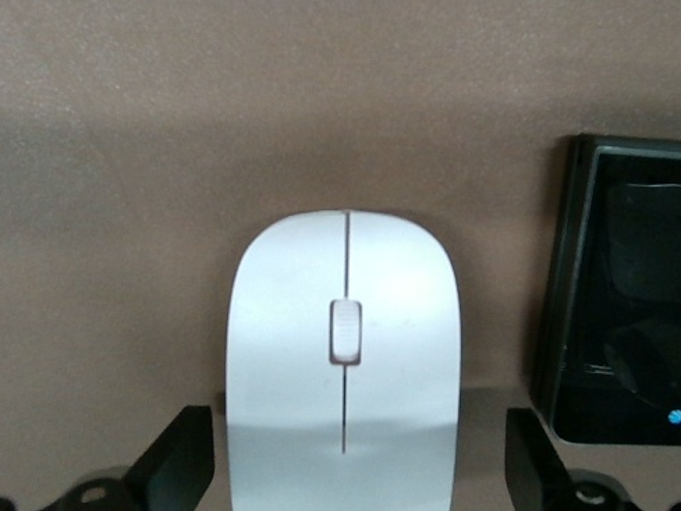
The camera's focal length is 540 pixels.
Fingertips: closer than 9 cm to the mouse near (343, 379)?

Yes.

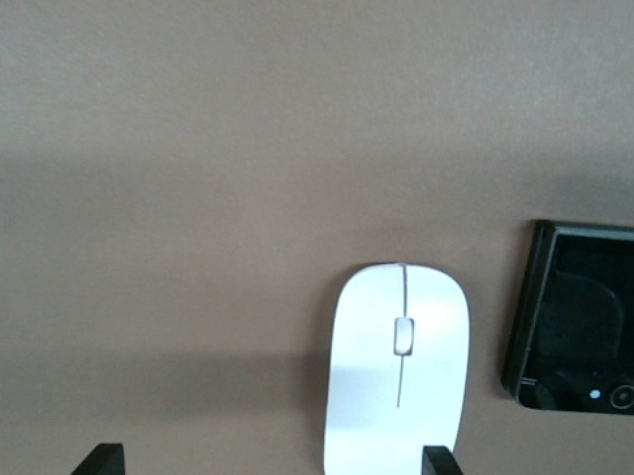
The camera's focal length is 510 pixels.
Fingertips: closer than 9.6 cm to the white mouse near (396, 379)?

Yes.

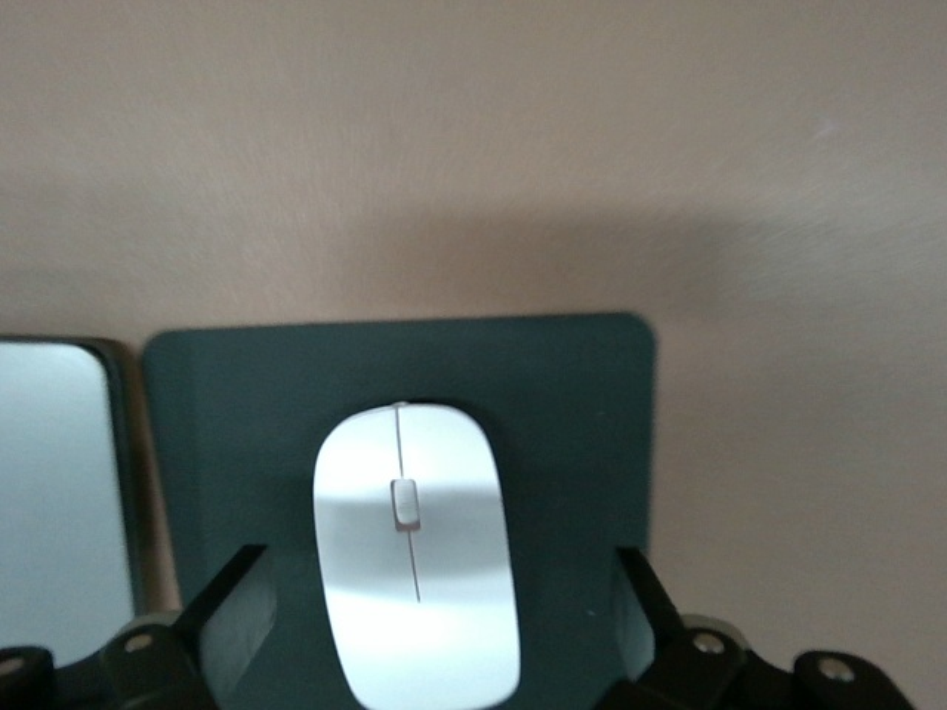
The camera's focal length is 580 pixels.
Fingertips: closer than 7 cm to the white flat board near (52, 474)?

No.

